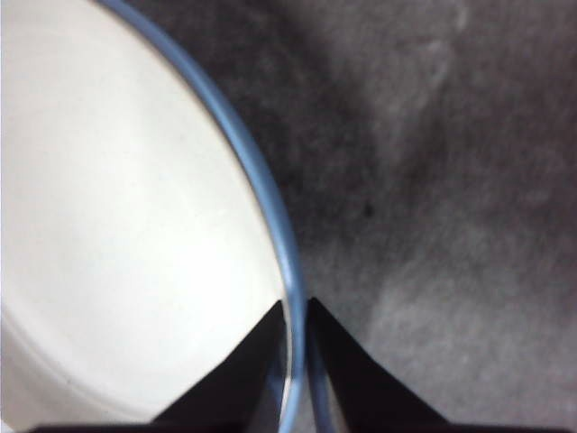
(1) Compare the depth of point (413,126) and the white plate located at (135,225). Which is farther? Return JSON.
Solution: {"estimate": "white plate located at (135,225)"}
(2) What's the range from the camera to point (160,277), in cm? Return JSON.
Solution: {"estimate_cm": 16.3}
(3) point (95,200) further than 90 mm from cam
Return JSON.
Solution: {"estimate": true}
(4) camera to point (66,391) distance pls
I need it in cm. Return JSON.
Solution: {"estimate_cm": 20.2}
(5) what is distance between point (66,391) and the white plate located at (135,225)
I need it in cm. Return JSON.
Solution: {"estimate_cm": 10.7}
